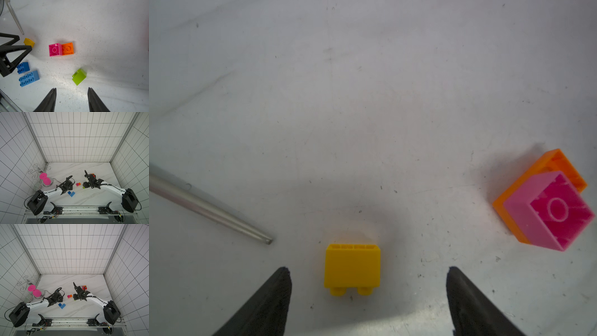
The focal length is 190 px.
(1) I need to know if the yellow brick at (352,267) is closer than 22 centimetres to the camera.
Solution: yes
(2) Pixel (579,28) or pixel (515,190), which one's closer?
Solution: pixel (515,190)
(3) Please tell me the depth of pixel (377,250) as seen from the camera. (Unit: centimeters) No need to be exact.
Solution: roughly 11 centimetres
(4) Would pixel (418,64) be farther from the viewpoint than pixel (265,106)?
Solution: yes
(5) Find the depth of pixel (428,122). (Unit: centimeters) No need to be exact.
Solution: roughly 14 centimetres
(6) how far apart pixel (349,55) and the yellow brick at (352,267)
(Unit: centimeters) No need to be exact.
Solution: roughly 13 centimetres
(7) So how far away from us is pixel (349,55) in this picture? (Unit: centimeters) No need to be exact.
Solution: roughly 14 centimetres
